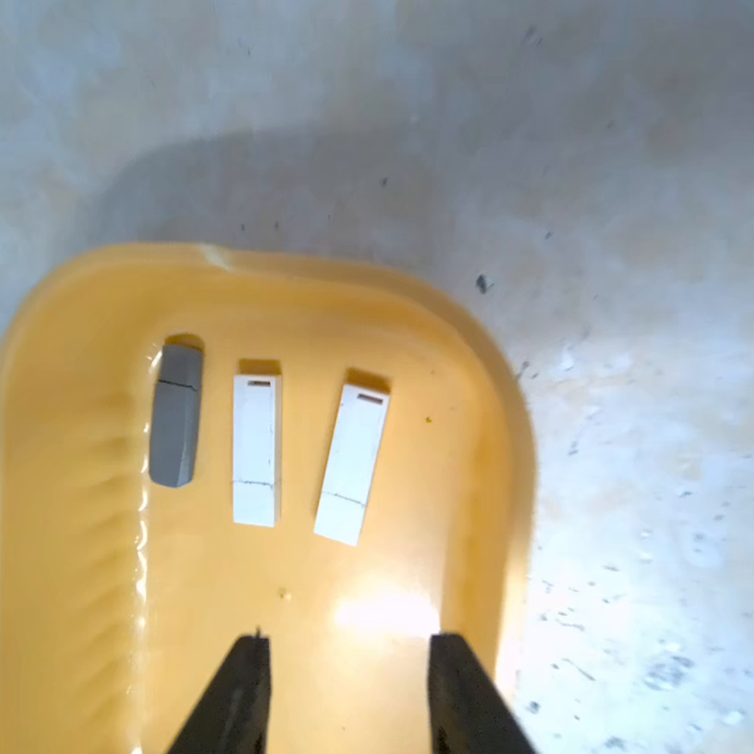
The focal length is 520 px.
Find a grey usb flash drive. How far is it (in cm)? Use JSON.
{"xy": [176, 415], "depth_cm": 19.7}
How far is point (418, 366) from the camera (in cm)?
18.8
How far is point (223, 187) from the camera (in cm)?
20.2
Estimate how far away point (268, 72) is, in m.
0.20
